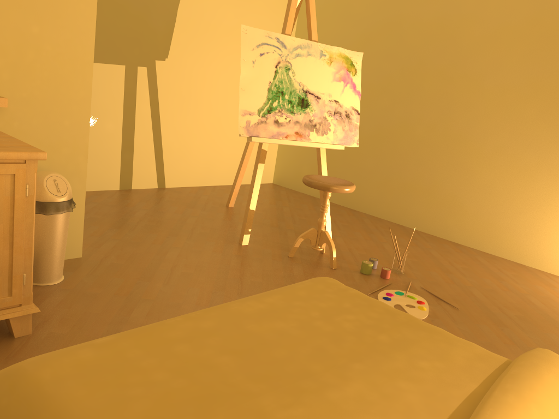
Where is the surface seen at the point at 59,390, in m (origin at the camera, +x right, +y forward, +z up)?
(-0.43, 0.94, -0.35)

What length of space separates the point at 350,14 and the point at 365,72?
63 centimetres

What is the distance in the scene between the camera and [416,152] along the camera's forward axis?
452 centimetres

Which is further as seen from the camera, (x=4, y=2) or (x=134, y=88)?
(x=134, y=88)

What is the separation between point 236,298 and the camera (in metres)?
2.49

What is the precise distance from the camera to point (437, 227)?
174 inches

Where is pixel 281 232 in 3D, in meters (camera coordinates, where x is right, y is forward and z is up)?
(0.02, 3.80, -0.18)

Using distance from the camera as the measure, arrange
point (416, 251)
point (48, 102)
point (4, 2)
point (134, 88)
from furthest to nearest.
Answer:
point (134, 88)
point (416, 251)
point (48, 102)
point (4, 2)

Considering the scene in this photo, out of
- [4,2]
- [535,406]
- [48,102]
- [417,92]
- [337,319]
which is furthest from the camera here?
[417,92]

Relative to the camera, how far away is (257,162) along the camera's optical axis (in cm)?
336

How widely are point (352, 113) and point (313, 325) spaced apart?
8.51ft

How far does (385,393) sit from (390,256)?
2.57 metres

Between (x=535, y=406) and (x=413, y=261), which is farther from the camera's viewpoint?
(x=413, y=261)

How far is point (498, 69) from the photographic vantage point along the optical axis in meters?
3.98

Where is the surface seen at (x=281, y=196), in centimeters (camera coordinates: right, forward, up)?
(3, 512, 14)

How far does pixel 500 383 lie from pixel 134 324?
149 cm

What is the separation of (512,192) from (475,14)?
1531 mm

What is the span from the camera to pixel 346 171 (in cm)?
507

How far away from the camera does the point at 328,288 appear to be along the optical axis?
5.45 feet

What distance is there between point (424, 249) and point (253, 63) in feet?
6.62

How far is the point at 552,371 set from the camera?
1.20m

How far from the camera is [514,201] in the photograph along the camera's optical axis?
13.0 feet

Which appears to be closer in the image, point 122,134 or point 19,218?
point 19,218
